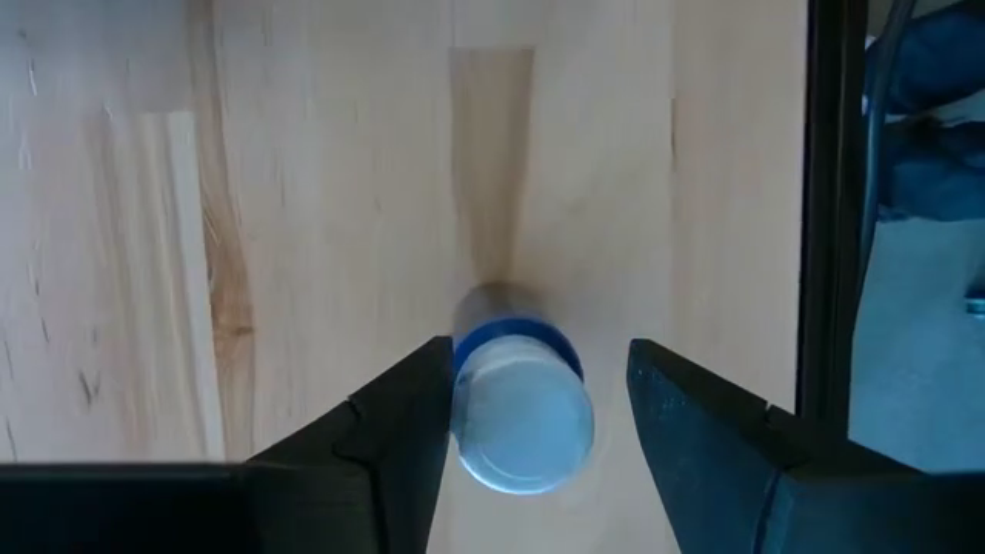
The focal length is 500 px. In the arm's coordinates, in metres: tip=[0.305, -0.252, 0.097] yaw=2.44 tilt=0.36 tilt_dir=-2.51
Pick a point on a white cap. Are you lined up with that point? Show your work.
White cap: at (525, 423)
Where the gripper would land: (541, 367)
Error right in the image ≈ -0.006 m
Error up in the image ≈ -0.009 m
Image right, in the arm's axes = (cos(yaw), sin(yaw)) = (cos(2.44), sin(2.44)) = (-0.764, 0.645)
Image up, in the arm's axes = (-sin(yaw), cos(yaw)) = (-0.645, -0.764)
Move = error right · image right + error up · image up = -0.006 · (-0.764, 0.645) + (-0.009) · (-0.645, -0.764) = (0.010, 0.003) m
Goal = tip + move = (0.305, -0.252) + (0.010, 0.003) = (0.315, -0.249) m
Length of the move = √(0.010² + 0.003²) = 0.010 m
Lined up (within 0.02 m)? 0.010 < 0.02, so yes
